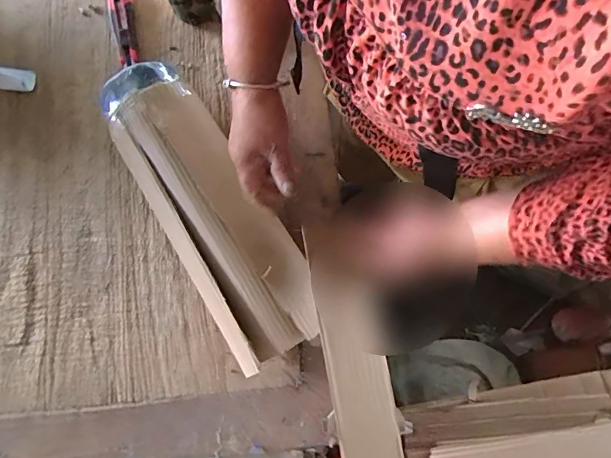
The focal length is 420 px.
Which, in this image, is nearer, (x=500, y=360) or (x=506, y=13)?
(x=506, y=13)

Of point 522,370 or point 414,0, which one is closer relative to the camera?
point 414,0

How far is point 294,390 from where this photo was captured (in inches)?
24.05

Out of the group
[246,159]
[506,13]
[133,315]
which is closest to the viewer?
[506,13]

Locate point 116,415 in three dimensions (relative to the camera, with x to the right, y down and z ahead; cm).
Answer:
(-27.5, 27.0, 60.2)

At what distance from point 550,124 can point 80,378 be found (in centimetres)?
66.1

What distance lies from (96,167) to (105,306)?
0.225 m

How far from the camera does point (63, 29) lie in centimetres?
71.6

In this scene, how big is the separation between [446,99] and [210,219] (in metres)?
0.384

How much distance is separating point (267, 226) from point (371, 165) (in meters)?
0.508

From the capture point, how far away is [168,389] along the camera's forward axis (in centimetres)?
60.8

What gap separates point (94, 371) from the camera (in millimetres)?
610

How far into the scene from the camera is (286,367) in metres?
0.615

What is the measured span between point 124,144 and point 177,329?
0.279m

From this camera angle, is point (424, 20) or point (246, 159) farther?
point (246, 159)

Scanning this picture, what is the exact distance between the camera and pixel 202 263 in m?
0.534

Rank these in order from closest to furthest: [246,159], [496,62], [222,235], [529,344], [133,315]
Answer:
[496,62] → [246,159] → [222,235] → [133,315] → [529,344]

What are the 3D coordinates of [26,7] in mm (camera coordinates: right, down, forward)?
(-491, -389, 727)

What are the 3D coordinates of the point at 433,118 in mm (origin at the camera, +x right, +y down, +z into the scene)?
(73, -63, 240)

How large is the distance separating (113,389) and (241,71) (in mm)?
489

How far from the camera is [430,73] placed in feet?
0.719

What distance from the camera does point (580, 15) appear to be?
0.522 ft

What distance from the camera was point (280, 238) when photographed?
573 mm
